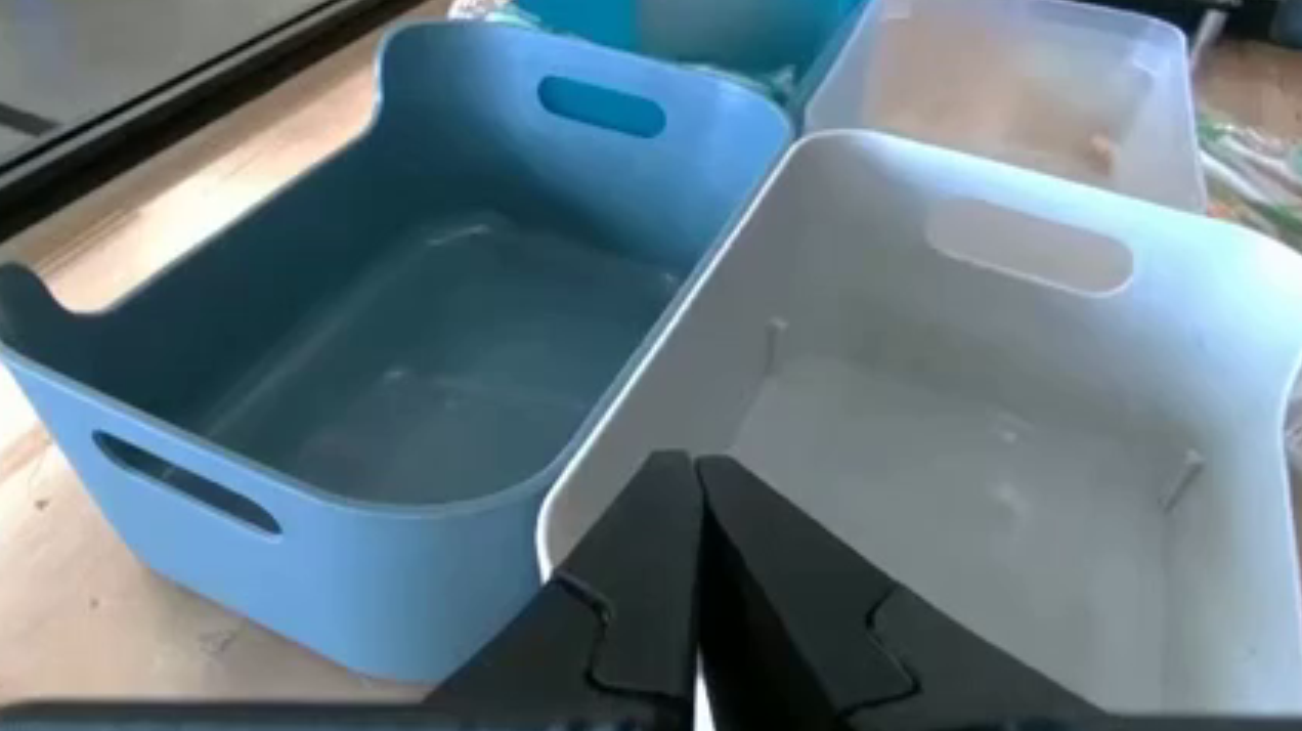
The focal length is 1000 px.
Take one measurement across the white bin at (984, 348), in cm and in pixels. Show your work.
Real span ≈ 14.4 cm
Opposite edges: (659, 340), (1289, 494)
Span in pixels = √((1289 − 659)² + (494 − 340)²) = 649 px
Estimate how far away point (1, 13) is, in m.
2.592
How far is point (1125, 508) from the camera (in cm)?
28.6
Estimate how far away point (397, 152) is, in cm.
34.8
